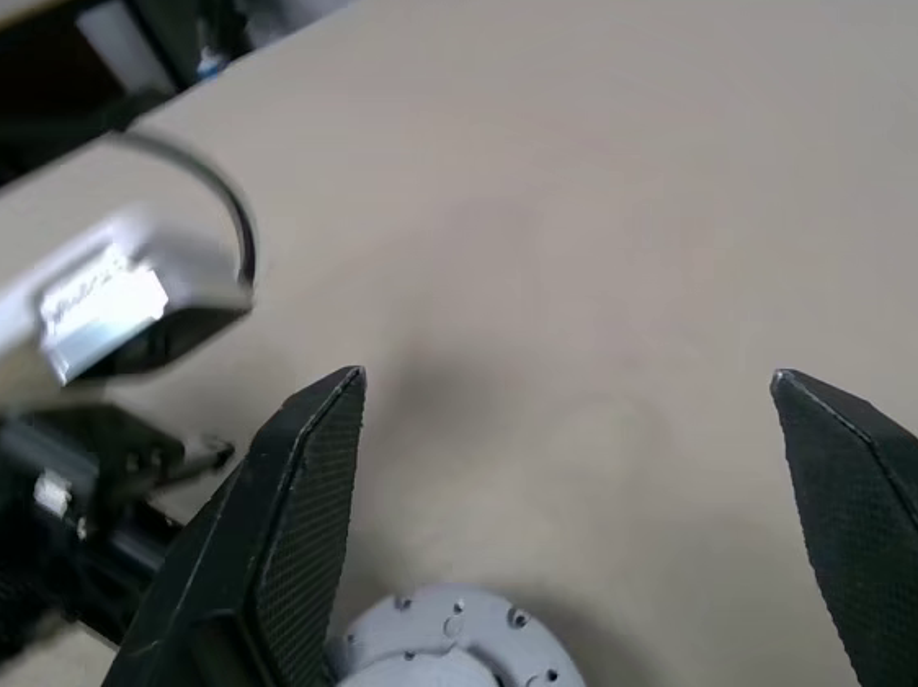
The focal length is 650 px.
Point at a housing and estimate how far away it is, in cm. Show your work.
Location: (448, 647)
Edges: (345, 635), (554, 635)
Size in pixels = 554 - 345 = 209 px
Real size: about 5.5 cm
Depth = focal length * real size / size in pixels = 650 * 5.5 / 209 = 17.1 cm
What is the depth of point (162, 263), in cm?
16.1
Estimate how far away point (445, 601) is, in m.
0.171
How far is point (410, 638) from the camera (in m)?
0.165
